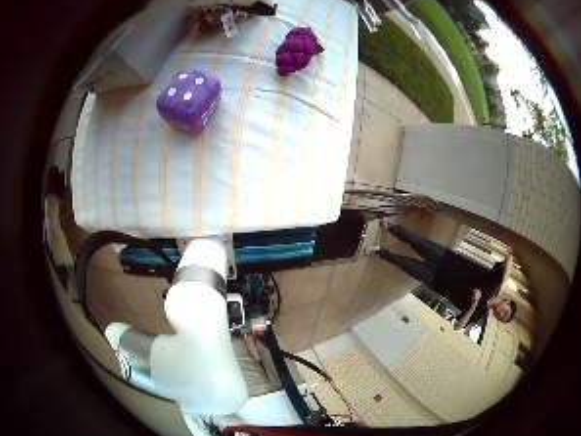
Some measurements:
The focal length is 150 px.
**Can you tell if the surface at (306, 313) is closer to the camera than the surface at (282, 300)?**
No

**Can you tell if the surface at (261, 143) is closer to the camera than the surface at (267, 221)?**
Yes

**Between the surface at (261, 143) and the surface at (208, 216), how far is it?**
~0.158 metres

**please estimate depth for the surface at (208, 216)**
~0.251 metres

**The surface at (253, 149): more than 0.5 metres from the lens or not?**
No

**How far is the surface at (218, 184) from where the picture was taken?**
~0.238 metres

